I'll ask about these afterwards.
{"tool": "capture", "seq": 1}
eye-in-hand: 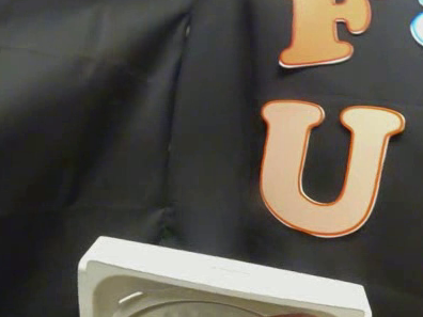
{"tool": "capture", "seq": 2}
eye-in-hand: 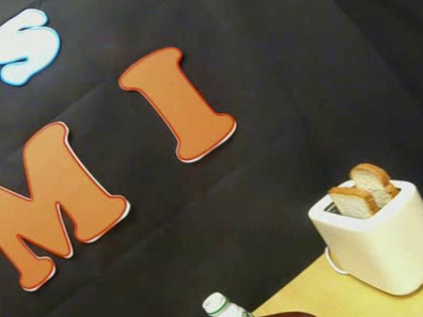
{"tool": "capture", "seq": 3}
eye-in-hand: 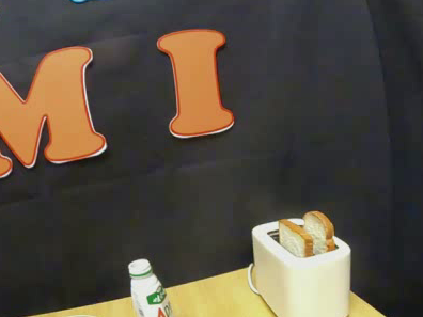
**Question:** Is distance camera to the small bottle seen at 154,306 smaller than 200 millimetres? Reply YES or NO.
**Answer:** NO.

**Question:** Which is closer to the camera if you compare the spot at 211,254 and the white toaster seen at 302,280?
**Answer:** white toaster seen at 302,280

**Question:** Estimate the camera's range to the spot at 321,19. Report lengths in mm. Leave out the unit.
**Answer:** 953

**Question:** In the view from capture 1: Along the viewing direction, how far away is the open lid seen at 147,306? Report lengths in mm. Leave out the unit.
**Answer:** 262

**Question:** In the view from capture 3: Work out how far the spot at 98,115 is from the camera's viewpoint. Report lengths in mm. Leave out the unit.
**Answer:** 813

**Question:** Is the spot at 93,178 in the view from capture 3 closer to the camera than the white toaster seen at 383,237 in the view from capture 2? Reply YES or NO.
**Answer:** NO.

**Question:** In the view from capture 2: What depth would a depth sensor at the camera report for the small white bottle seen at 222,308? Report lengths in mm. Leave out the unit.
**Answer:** 467

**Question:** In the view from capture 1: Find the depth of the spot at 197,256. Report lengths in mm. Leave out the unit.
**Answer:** 288

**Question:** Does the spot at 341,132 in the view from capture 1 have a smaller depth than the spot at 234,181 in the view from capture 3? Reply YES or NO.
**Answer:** YES.

